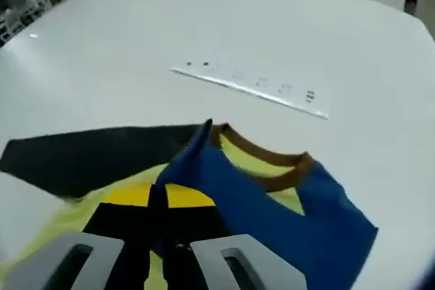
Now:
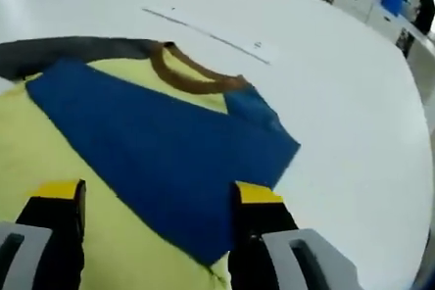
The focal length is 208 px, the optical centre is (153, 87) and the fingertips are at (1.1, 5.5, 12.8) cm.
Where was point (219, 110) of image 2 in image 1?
[296, 210]
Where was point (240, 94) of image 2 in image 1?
[311, 181]
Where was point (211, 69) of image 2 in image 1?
[273, 150]
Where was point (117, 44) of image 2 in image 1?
[166, 138]
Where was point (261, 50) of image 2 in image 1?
[314, 102]
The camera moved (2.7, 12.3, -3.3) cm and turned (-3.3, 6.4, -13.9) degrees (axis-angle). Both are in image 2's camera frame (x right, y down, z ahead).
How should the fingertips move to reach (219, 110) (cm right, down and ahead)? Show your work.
In image 1: (296, 210)
Lens distortion: too large to triangulate
Depth by eye ≈ 21.7 cm
Right of the camera ≈ 7.1 cm
Down from the camera ≈ 2.4 cm
Offset = (right, down, depth) - fingertips = (7.1, 2.4, 21.7) - (1.1, 5.5, 12.8) = (6.0, -3.1, 8.9) cm
Between the fingers? no
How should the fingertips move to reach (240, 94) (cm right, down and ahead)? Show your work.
In image 1: (311, 181)
Lens distortion: too large to triangulate
Depth by eye ≈ 22.7 cm
Right of the camera ≈ 10.0 cm
Down from the camera ≈ 0.8 cm
Offset = (right, down, depth) - fingertips = (10.0, 0.8, 22.7) - (1.1, 5.5, 12.8) = (8.9, -4.7, 9.9) cm
Between the fingers? no
